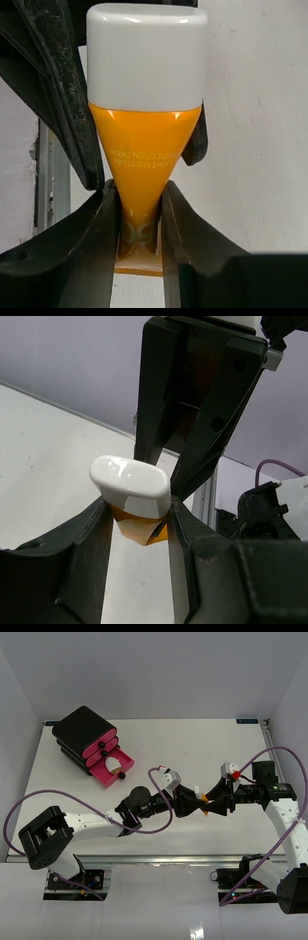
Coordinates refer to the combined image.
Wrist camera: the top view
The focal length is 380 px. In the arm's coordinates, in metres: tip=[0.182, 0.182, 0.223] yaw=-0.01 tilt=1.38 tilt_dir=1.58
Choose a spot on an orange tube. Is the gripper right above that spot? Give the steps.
Orange tube: at (142, 142)
Where the gripper would land: (140, 189)
Offset right in the image ≈ 0.007 m
Offset up in the image ≈ -0.001 m
Image right, in the arm's axes = (cos(yaw), sin(yaw)) = (cos(-0.01), sin(-0.01)) = (1.000, -0.010)
Image up, in the arm's axes = (-sin(yaw), cos(yaw)) = (0.010, 1.000)
Move = offset right × image right + offset up × image up = 0.007 × (1.000, -0.010) + (-0.001) × (0.010, 1.000) = (0.007, -0.001) m
Goal = tip + move = (0.182, 0.182) + (0.007, -0.001) = (0.189, 0.181) m
Distance to move = √(0.007² + (-0.001)²) = 0.007 m
Lined up (within 0.02 m)? 0.007 < 0.02, so yes
